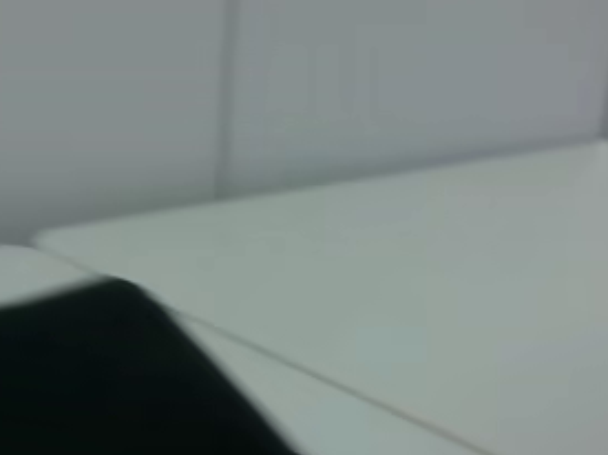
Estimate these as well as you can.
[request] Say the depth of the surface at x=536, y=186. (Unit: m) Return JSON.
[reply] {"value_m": 1.050}
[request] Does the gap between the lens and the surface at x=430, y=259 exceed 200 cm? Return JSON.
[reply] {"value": false}
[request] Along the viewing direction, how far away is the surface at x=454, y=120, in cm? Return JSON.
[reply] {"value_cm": 112.0}
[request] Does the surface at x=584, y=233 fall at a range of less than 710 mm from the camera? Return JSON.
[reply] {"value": false}
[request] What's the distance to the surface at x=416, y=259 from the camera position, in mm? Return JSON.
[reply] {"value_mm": 833}
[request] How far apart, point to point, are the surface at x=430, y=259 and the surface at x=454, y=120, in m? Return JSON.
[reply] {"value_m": 0.309}
